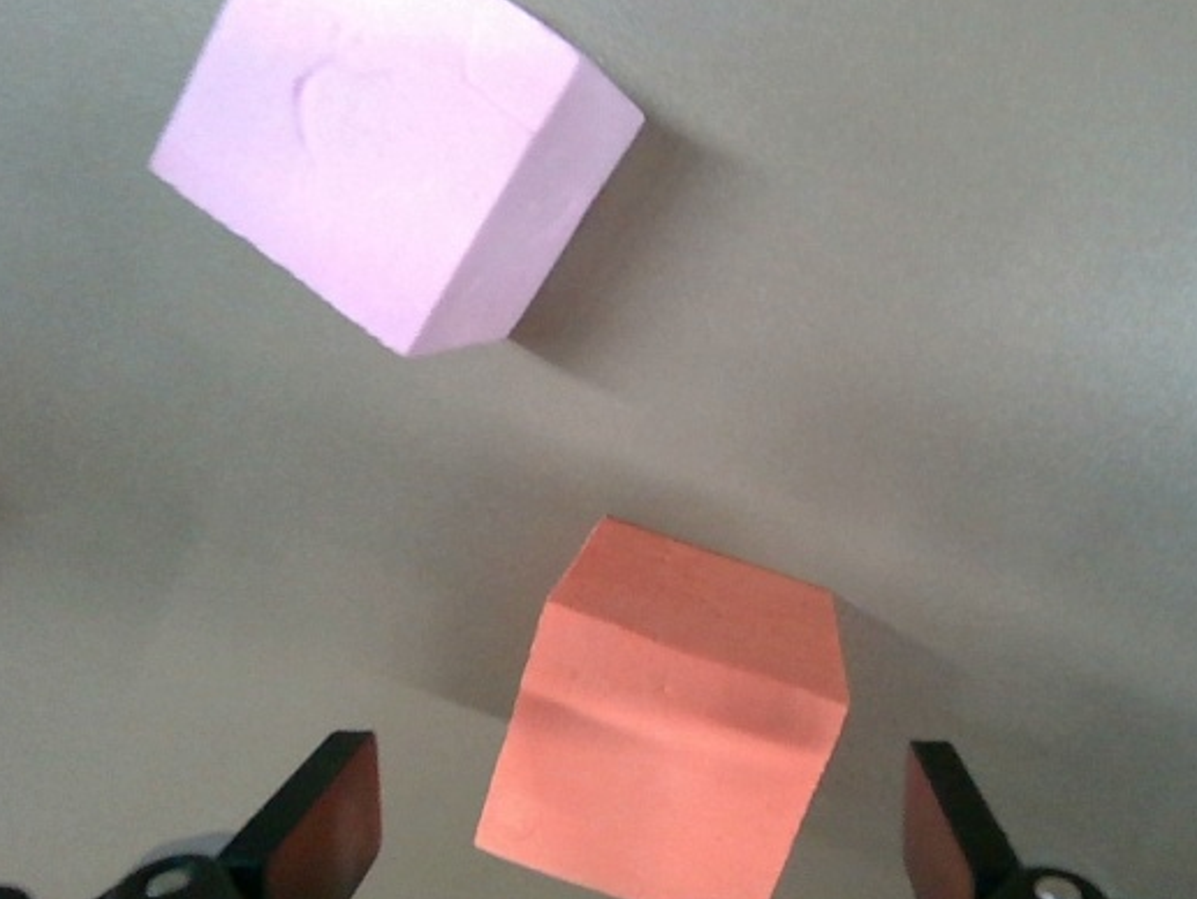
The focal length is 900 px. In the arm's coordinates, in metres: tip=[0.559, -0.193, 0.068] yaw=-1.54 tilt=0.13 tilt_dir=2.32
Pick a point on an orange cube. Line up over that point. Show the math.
Orange cube: at (672, 728)
Going straight down, the gripper lands at: (653, 751)
Error right in the image: about 0.004 m
Error up in the image: about 0.005 m
Image right, in the arm's axes = (cos(yaw), sin(yaw)) = (cos(-1.54), sin(-1.54)) = (0.031, -1.000)
Image up, in the arm's axes = (-sin(yaw), cos(yaw)) = (1.000, 0.031)
Move = error right * image right + error up * image up = 0.004 * (0.031, -1.000) + 0.005 * (1.000, 0.031) = (0.005, -0.004) m
Target = tip + move = (0.559, -0.193) + (0.005, -0.004) = (0.564, -0.197) m
Distance to move = sqrt(0.005^2 + (-0.004)^2) = 0.006 m
Lined up before moving (within 0.02 m)? 0.006 < 0.02, so yes
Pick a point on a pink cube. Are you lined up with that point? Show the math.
Pink cube: at (394, 117)
Going straight down, the gripper lands at: (653, 751)
Error right in the image: about -0.042 m
Error up in the image: about 0.120 m
Image right, in the arm's axes = (cos(yaw), sin(yaw)) = (cos(-1.54), sin(-1.54)) = (0.031, -1.000)
Image up, in the arm's axes = (-sin(yaw), cos(yaw)) = (1.000, 0.031)
Move = error right * image right + error up * image up = -0.042 * (0.031, -1.000) + 0.120 * (1.000, 0.031) = (0.119, 0.046) m
Target = tip + move = (0.559, -0.193) + (0.119, 0.046) = (0.678, -0.147) m
Distance to move = sqrt(0.119^2 + 0.046^2) = 0.128 m
Lined up (within 0.02 m)? 0.128 >= 0.02, so no
